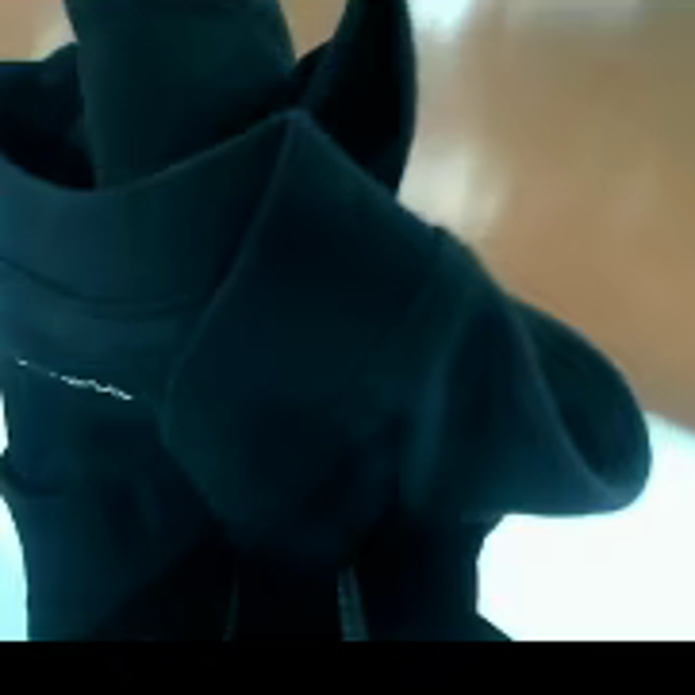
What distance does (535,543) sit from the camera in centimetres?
61.7

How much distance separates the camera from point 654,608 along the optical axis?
23.62 inches

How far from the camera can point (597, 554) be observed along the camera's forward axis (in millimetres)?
614

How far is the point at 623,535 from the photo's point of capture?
0.622m

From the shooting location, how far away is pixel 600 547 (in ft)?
2.025
